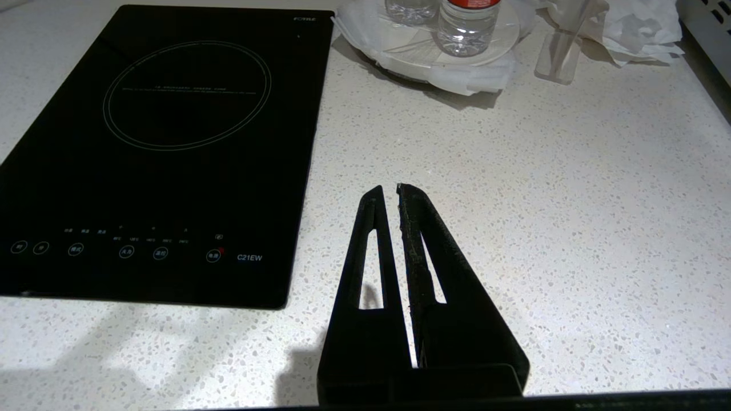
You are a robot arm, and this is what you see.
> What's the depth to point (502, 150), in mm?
around 401 mm
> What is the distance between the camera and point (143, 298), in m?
around 0.303 m
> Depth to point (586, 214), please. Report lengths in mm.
around 359 mm
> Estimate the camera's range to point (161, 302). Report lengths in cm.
around 30.2 cm
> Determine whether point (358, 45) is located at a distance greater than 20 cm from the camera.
yes
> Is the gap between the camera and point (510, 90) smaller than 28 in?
yes
